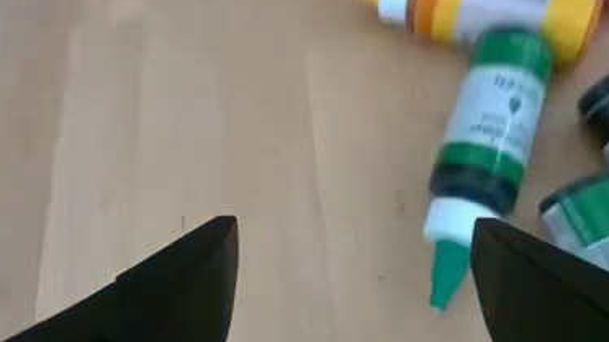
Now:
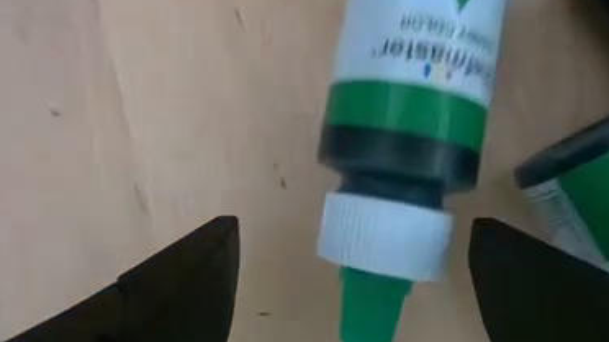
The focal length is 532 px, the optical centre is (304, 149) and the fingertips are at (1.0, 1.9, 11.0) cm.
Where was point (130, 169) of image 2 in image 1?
[313, 188]
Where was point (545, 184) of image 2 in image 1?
[552, 207]
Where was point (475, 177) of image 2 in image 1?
[514, 204]
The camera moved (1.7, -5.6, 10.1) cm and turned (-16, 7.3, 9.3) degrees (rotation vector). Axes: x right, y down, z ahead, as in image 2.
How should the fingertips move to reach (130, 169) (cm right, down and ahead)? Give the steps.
Match in image 1: (313, 188)
Lens distortion: small
Corrected for the turn = (313, 188) rotated by (16, -7.3, -9.3) degrees = (238, 42)
Parallax in y = 42 − 169 = -127 px
Pixels from centre = 42 − 149 = -107 px
Depth = (focal length × move down − pixels from centre × move ahead) ÷ parallax = (532 × (-5.6) − (-107) × 10.1) ÷ (-127) = (-2979.2 − (-1080.7)) ÷ (-127) = -1898.5 ÷ (-127) = 14.9 cm
Right of the camera = (x − centre x) × depth ÷ focal length = (130 − 304) × 14.9 ÷ 532 = -4.9 cm
Down from the camera = (y − centre y) × depth ÷ focal length = (169 − 149) × 14.9 ÷ 532 = 0.6 cm
From the fingertips = (right, down, depth) − fingertips = (-4.9, 0.6, 14.9) − (1.0, 1.9, 11.0) = (-5.9, -1.3, 3.9) cm
Is that point where the fingertips would close? no
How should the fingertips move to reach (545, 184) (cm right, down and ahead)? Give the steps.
Match in image 1: (552, 207)
Lens distortion: small
Corrected for the turn = (552, 207) rotated by (16, -7.3, -9.3) degrees = (471, 24)
Parallax in y = 24 − 184 = -160 px
Pixels from centre = 24 − 149 = -125 px
Depth = (focal length × move down − pixels from centre × move ahead) ÷ parallax = (532 × (-5.6) − (-125) × 10.1) ÷ (-160) = (-2979.2 − (-1262.5)) ÷ (-160) = -1716.7 ÷ (-160) = 10.7 cm
Right of the camera = (x − centre x) × depth ÷ focal length = (545 − 304) × 10.7 ÷ 532 = 4.8 cm
Down from the camera = (y − centre y) × depth ÷ focal length = (184 − 149) × 10.7 ÷ 532 = 0.7 cm
From the fingertips = (right, down, depth) − fingertips = (4.8, 0.7, 10.7) − (1.0, 1.9, 11.0) = (3.8, -1.2, -0.3) cm
Is that point where the fingertips would close? maybe
